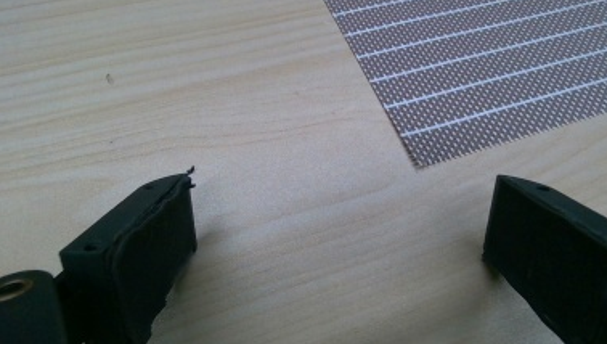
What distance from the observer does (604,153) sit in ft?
0.364

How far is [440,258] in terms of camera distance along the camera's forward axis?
0.096 metres

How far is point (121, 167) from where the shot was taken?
0.112 metres

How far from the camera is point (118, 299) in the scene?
0.059 metres

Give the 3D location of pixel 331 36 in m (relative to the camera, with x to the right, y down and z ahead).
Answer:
(0.011, -0.054, 0.140)

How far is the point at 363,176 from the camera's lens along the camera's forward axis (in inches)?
4.29

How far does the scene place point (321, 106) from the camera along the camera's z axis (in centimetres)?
12.3

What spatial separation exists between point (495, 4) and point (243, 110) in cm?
11.7

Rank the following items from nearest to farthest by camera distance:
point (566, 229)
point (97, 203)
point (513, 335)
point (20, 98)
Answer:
point (566, 229) → point (513, 335) → point (97, 203) → point (20, 98)

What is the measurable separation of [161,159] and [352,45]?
3.24 inches

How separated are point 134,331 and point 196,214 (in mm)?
44

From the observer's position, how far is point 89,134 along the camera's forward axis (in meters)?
0.119

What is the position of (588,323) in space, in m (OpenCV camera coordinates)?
(0.051, 0.027, 0.060)

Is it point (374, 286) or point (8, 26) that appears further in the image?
point (8, 26)

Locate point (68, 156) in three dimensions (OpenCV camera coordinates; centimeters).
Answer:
(-7.7, -0.5, 11.5)

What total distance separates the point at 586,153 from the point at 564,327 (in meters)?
0.072

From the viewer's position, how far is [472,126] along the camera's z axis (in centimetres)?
11.7

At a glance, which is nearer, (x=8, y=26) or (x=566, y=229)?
(x=566, y=229)

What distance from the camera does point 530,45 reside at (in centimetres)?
13.5

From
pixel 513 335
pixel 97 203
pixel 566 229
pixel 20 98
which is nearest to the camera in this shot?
pixel 566 229

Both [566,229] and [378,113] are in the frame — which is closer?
[566,229]

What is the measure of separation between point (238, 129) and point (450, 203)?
7.2cm

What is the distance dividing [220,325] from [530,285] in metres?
0.074
